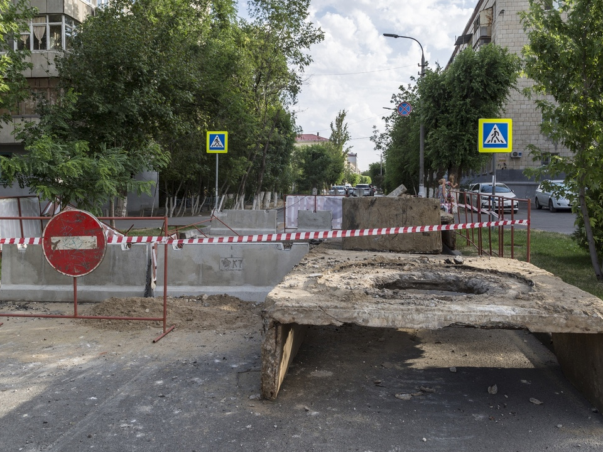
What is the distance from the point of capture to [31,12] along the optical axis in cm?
1491

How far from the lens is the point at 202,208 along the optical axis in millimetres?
38129

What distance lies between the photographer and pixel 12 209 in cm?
1115

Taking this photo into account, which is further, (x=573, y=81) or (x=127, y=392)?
(x=573, y=81)

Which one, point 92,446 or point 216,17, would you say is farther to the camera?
point 216,17

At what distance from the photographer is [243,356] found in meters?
5.67

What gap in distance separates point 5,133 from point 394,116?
26.9m

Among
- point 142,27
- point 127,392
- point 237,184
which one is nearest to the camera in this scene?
point 127,392

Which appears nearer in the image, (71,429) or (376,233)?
(71,429)

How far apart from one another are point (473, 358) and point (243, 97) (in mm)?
21491

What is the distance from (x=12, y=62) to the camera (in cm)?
1390

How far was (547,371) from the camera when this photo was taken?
5466 mm

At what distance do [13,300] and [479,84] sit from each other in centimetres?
2421

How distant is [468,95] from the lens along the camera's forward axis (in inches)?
1126

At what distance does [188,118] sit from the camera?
71.3 feet

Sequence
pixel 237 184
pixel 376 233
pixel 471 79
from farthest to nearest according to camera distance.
pixel 237 184 → pixel 471 79 → pixel 376 233

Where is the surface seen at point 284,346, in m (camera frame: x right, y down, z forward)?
(-0.14, 0.96, 4.75)

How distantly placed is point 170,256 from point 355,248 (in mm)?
3295

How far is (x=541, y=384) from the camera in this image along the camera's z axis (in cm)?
511

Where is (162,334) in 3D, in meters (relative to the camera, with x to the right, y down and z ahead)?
(-1.51, 1.19, 6.45)

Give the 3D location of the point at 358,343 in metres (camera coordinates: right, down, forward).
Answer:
(0.59, 1.22, 6.27)

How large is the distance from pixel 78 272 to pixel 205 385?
8.22ft

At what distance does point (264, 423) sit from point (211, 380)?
3.39ft
